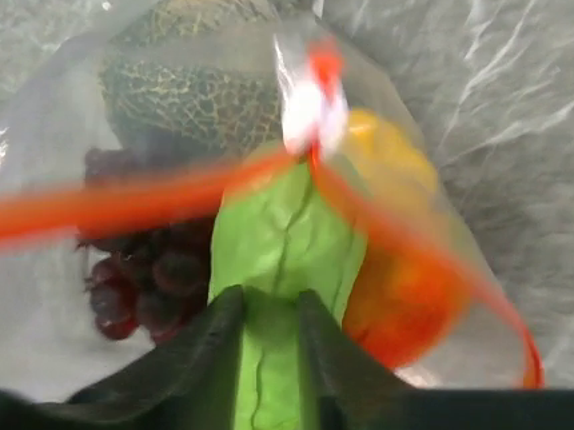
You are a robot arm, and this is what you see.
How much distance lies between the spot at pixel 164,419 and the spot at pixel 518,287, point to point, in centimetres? 24.7 centimetres.
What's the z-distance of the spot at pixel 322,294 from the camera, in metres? 0.147 metres.
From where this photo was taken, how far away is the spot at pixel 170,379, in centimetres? 8.2 centimetres.
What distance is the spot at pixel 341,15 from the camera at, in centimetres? 31.7 centimetres.
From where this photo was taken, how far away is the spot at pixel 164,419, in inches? 2.4 inches.
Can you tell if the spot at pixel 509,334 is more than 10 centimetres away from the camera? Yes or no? Yes.
